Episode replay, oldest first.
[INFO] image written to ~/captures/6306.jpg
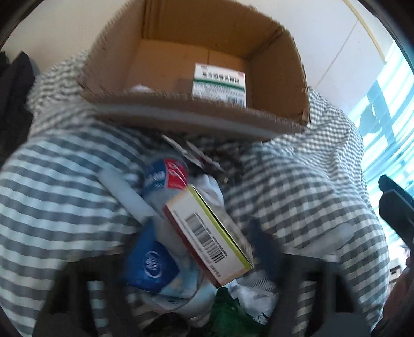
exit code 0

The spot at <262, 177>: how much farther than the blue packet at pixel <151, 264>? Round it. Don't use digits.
Nine centimetres.
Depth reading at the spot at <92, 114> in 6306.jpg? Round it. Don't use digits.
Sixteen centimetres.
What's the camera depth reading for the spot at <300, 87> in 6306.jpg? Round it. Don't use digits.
Sixteen centimetres.
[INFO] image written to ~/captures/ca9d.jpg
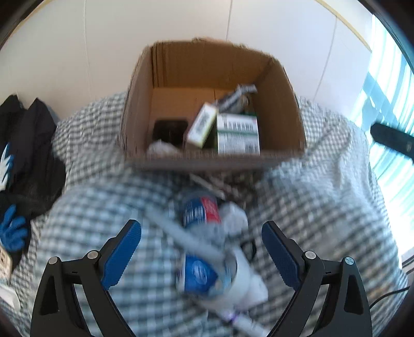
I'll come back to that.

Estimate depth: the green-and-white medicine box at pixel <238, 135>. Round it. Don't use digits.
Twenty-four centimetres.
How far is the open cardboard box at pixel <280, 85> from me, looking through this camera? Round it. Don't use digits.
Twenty-three centimetres.
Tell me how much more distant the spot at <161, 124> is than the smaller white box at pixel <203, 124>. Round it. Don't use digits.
Seven centimetres.
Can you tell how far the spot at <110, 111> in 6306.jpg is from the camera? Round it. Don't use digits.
Fourteen centimetres.
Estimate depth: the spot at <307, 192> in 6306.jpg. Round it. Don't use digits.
Sixteen centimetres.
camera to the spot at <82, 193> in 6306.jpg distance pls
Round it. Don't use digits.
Twelve centimetres.
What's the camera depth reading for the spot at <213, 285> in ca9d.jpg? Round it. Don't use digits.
Fifteen centimetres.
